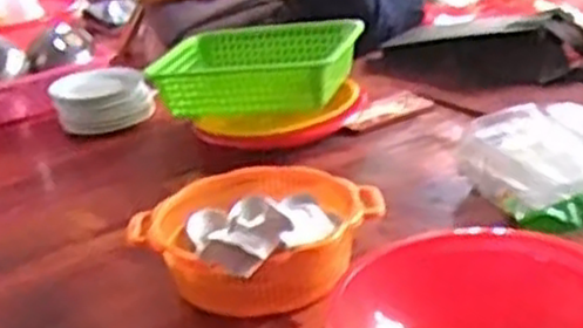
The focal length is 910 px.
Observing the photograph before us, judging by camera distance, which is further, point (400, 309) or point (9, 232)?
point (9, 232)

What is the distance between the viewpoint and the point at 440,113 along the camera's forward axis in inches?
54.61

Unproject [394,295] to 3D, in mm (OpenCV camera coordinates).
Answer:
(92, 117, 809)

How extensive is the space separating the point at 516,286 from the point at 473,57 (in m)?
0.818

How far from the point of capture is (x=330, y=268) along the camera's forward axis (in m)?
0.923

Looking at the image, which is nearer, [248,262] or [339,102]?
[248,262]

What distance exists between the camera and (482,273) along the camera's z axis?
80.6cm

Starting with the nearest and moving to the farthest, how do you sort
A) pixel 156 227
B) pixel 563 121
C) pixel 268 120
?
pixel 156 227, pixel 563 121, pixel 268 120

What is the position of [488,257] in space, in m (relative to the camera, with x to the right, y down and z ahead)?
(0.175, 0.083, 0.805)

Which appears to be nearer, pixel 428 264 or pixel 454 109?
pixel 428 264

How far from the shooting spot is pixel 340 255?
0.941m

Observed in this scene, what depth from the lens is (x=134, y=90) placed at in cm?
151.3

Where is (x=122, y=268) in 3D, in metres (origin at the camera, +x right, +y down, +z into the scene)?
(-0.197, 0.123, 1.067)

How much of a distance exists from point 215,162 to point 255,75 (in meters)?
0.203

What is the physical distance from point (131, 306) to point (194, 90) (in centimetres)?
53.0

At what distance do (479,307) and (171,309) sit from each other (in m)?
0.341

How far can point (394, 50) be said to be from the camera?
169.4cm

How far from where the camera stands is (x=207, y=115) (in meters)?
1.383

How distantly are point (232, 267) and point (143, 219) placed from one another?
0.551ft

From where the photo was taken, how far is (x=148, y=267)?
3.487 feet

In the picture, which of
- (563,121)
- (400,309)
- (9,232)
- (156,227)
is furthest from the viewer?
(9,232)

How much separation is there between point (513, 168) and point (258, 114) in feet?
1.486

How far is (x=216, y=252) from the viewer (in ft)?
2.867
